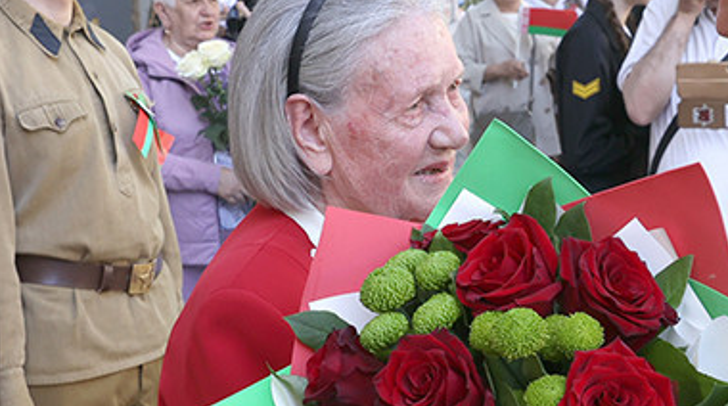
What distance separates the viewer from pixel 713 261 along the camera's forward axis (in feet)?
4.95

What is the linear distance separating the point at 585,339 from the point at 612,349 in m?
0.04

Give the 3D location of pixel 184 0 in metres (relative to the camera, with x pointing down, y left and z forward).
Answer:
(-1.00, 0.89, 5.82)

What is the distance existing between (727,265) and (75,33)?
266cm

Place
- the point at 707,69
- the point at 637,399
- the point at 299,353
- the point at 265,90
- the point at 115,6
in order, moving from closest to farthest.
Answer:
the point at 637,399
the point at 299,353
the point at 265,90
the point at 707,69
the point at 115,6

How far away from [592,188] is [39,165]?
8.66 feet

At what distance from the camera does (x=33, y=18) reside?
11.5 feet

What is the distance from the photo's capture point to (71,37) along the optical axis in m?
3.64

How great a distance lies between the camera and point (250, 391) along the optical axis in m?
1.54

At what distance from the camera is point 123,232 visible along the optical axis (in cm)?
345

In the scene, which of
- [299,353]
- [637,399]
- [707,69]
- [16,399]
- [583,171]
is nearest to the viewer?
[637,399]

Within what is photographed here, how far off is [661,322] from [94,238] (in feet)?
7.50

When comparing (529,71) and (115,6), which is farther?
(115,6)

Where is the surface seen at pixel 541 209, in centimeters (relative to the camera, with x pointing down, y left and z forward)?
(1, -24, 160)

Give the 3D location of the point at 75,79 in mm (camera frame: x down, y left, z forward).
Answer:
(-368, 859, 3498)

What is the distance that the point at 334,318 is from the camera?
1.55 meters

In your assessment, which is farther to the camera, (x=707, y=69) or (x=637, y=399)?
(x=707, y=69)

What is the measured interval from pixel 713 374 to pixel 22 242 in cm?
239

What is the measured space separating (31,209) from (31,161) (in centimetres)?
14

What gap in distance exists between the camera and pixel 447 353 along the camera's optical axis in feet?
4.47

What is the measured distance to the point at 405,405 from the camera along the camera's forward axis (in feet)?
4.33

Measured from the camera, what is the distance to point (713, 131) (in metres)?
4.04

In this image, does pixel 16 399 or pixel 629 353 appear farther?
pixel 16 399
